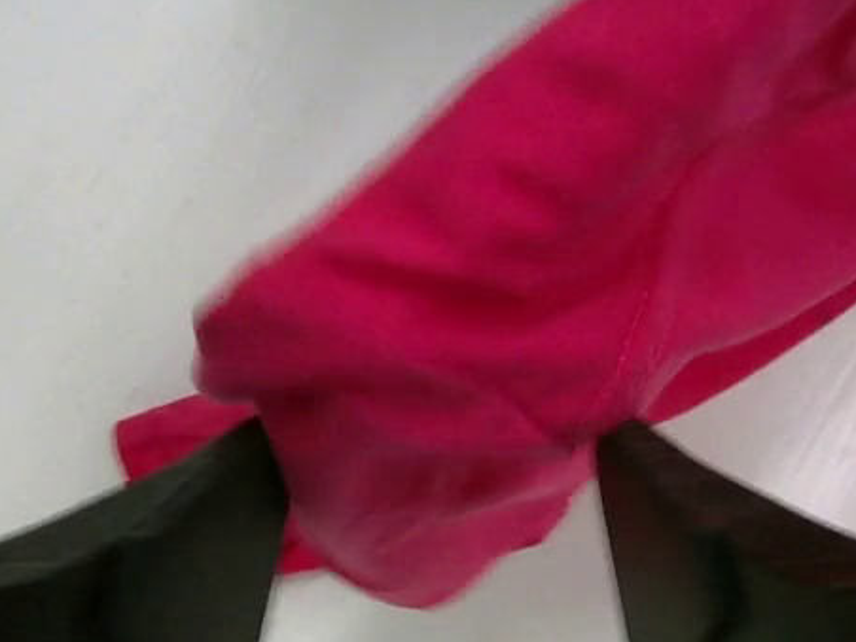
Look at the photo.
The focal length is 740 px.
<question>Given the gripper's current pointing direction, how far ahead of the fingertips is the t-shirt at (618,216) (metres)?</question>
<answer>Around 0.014 m</answer>
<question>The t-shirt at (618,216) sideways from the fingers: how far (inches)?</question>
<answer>1.2 in to the right</answer>
